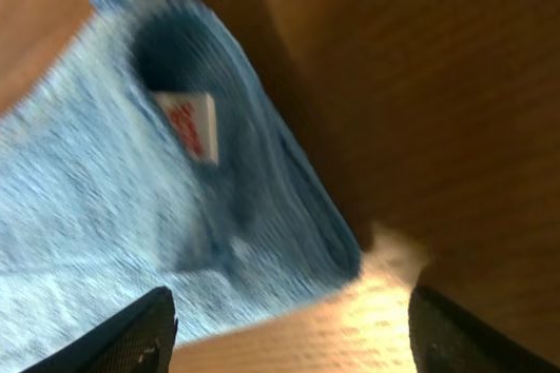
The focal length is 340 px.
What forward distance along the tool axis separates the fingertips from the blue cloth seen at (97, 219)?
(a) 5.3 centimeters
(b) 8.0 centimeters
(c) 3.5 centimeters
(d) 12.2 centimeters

(a) 5.3 centimeters

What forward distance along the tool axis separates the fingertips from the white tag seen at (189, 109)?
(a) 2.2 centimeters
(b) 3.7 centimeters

(b) 3.7 centimeters

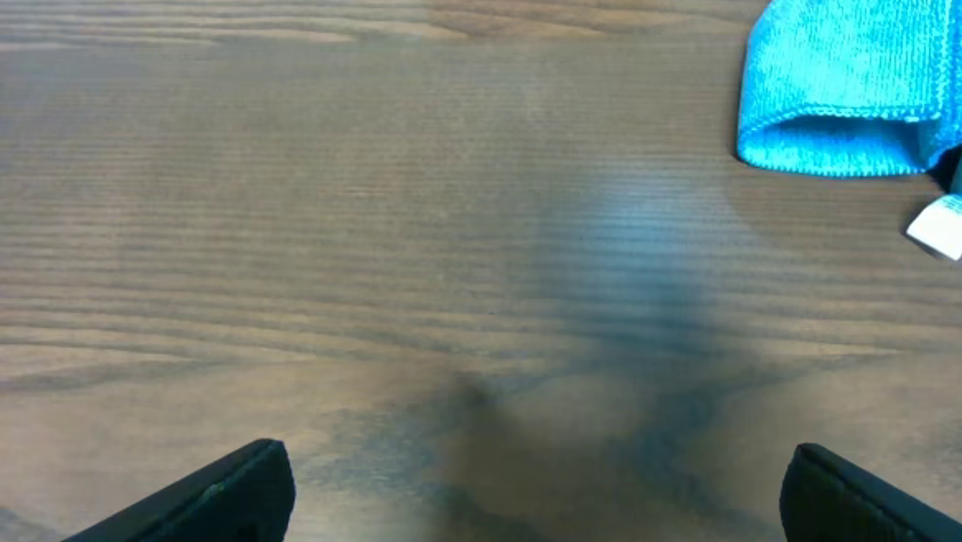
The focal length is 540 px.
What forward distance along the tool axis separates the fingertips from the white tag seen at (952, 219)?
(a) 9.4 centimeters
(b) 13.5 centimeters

(b) 13.5 centimeters

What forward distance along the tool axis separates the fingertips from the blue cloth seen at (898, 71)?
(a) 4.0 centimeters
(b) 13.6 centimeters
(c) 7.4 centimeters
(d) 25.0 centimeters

(b) 13.6 centimeters

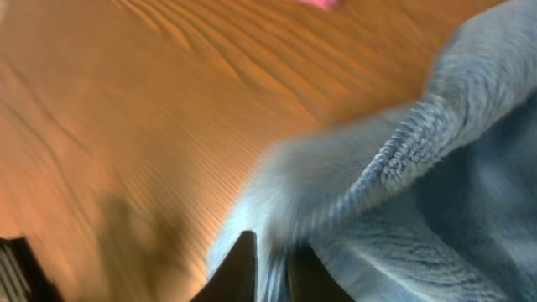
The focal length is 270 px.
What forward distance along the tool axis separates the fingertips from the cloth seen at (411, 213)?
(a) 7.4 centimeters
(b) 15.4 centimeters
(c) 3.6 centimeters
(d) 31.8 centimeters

(a) 7.4 centimeters

